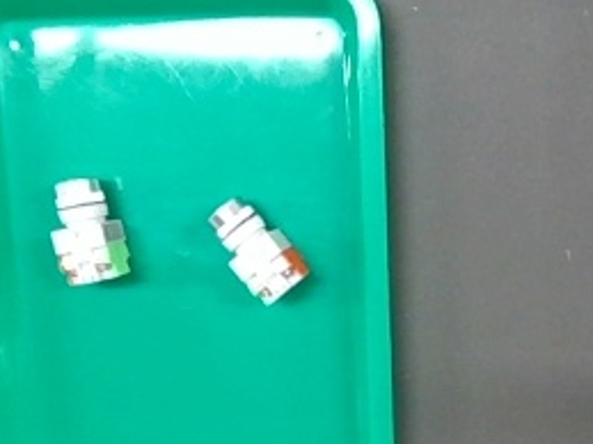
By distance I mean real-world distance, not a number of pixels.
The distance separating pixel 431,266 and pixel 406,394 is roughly 0.085 metres.
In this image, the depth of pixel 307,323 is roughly 0.571 metres.
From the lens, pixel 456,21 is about 0.543 metres away.
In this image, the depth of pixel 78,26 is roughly 0.582 metres.
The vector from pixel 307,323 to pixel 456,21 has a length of 0.208 metres.
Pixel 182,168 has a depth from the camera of 0.578 metres.
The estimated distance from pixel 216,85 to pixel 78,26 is 0.090 metres.
